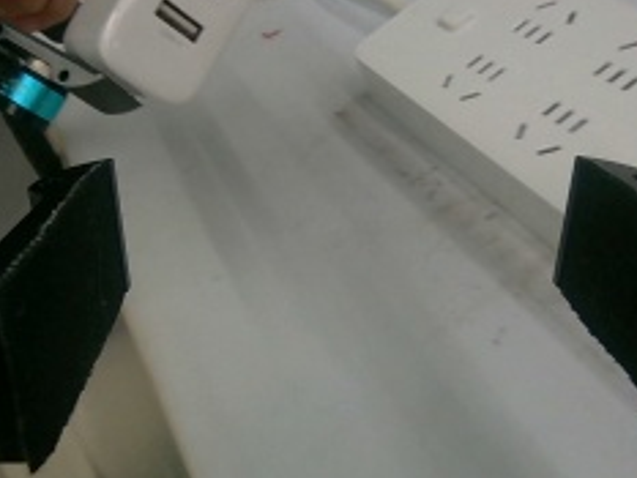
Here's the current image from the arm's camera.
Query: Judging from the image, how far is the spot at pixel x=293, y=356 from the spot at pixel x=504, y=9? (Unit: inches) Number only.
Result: 6.9
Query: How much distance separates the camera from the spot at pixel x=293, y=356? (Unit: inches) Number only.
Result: 9.5
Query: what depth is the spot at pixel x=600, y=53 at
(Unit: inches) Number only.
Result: 9.1
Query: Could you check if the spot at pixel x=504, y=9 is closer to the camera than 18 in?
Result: yes
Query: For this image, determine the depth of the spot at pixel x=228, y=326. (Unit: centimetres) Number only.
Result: 25.9
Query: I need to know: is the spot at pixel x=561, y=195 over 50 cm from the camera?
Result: no
